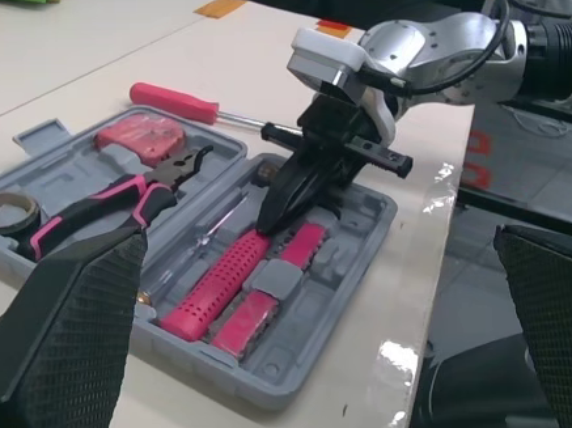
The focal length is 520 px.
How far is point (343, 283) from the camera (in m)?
0.301
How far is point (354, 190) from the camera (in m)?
0.386
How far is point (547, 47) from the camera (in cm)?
36.6
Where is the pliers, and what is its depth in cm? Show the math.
Pixel: (149, 190)
Edge pixels: (18, 249), (186, 180)
Size in the image = √((186 - 18)² + (249 - 180)²) = 182 px
Actual size ≈ 12.1 cm
Depth = focal length × actual size / size in the image = 520 × 12.1 / 182 = 34.6 cm
